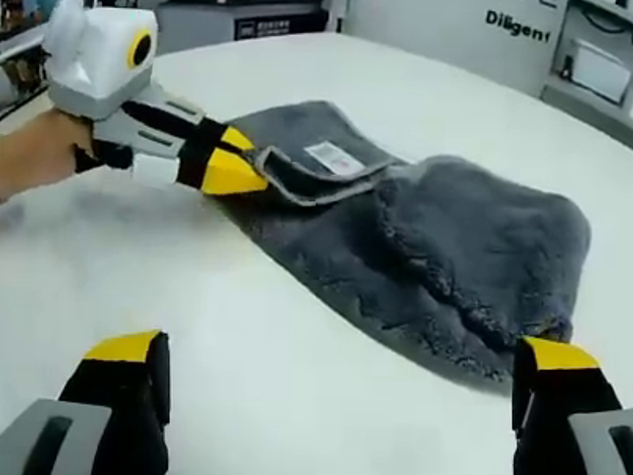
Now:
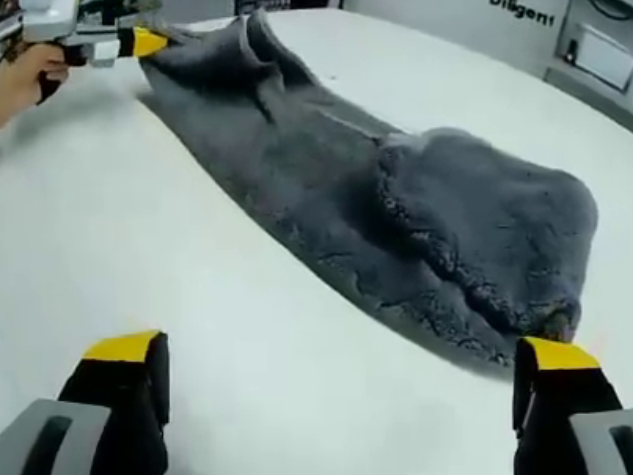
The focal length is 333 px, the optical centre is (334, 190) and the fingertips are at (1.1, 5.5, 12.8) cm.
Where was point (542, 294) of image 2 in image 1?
[534, 315]
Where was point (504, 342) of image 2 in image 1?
[499, 360]
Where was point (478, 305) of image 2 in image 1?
[473, 326]
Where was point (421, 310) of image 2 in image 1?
[420, 332]
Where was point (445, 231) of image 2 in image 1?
[441, 258]
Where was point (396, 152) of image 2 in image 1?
[395, 183]
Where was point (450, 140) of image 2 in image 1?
[447, 168]
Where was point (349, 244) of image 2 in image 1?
[351, 270]
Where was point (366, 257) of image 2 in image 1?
[368, 282]
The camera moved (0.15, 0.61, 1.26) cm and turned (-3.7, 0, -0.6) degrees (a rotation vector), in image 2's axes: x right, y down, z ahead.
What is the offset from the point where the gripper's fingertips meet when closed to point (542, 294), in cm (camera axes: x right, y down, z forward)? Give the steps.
Match in image 1: (534, 315)
Lens distortion: too large to triangulate
Estimated depth ≈ 15.4 cm
Right of the camera ≈ 11.7 cm
Down from the camera ≈ 5.9 cm
From the fingertips = (right, down, depth) - fingertips = (11.7, 5.9, 15.4) - (1.1, 5.5, 12.8) = (10.6, 0.4, 2.6) cm
Between the fingers? no
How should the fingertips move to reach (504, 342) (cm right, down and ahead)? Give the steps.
Match in image 1: (499, 360)
Lens distortion: too large to triangulate
Estimated depth ≈ 15.0 cm
Right of the camera ≈ 9.3 cm
Down from the camera ≈ 8.2 cm
From the fingertips = (right, down, depth) - fingertips = (9.3, 8.2, 15.0) - (1.1, 5.5, 12.8) = (8.2, 2.7, 2.2) cm
Between the fingers? no
